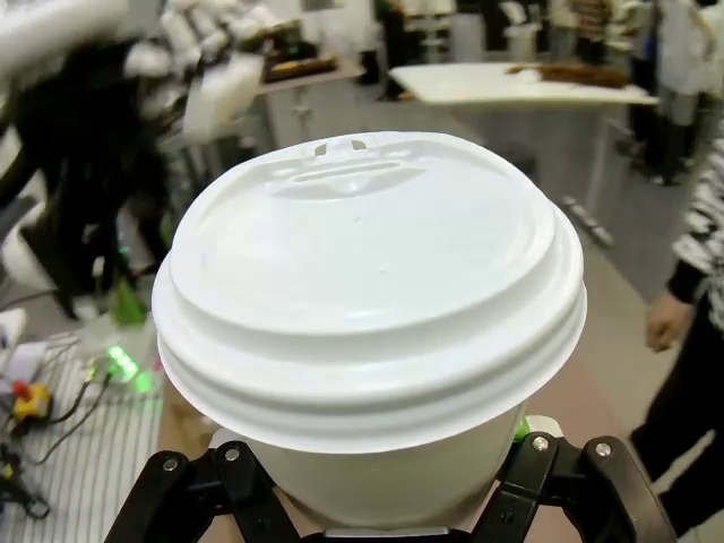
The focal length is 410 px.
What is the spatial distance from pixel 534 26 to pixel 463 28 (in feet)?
2.86

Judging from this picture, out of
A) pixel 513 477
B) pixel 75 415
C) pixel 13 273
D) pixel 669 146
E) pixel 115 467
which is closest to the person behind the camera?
pixel 513 477

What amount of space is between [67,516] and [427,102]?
1610 millimetres

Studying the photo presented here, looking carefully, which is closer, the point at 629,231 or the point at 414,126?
the point at 629,231

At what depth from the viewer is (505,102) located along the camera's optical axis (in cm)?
140.9

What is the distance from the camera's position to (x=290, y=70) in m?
1.88

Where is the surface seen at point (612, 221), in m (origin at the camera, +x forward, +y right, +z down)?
(2.122, 1.488, -0.356)

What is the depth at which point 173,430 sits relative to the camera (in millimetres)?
500

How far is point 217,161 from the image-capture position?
2.06m

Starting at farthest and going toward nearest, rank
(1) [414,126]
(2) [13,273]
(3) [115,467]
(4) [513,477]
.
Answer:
(1) [414,126]
(3) [115,467]
(2) [13,273]
(4) [513,477]

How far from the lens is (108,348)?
69.6cm

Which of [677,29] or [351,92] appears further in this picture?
[351,92]

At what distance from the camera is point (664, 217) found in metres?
2.09

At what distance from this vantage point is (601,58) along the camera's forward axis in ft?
11.14

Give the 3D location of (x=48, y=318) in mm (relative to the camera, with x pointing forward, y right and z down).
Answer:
(2096, -2021, 241)

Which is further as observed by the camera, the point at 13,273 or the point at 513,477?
the point at 13,273

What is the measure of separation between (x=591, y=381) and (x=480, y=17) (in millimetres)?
4880

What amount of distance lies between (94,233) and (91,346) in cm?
66.1

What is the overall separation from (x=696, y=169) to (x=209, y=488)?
12.855ft

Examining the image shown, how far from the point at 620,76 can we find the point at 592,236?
895mm

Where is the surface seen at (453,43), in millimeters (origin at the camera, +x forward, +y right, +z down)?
(4183, 1059, -2773)

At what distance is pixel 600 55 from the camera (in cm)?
338.0

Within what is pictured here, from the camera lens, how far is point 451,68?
1771mm
